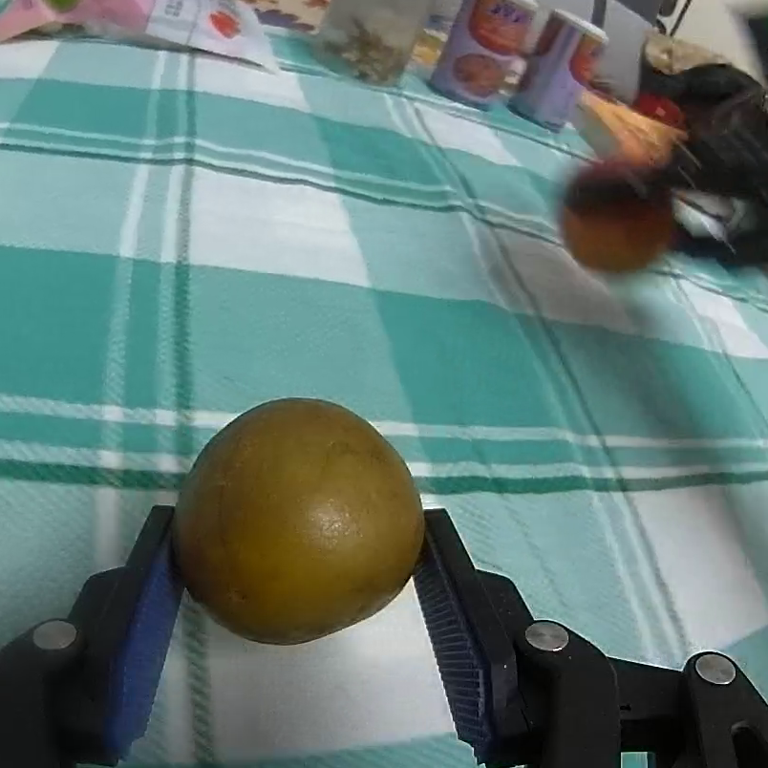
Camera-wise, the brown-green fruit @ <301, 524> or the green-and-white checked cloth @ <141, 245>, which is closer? The brown-green fruit
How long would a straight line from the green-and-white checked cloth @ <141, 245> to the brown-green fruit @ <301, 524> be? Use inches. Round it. 7 in
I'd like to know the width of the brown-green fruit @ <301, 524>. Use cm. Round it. 4 cm
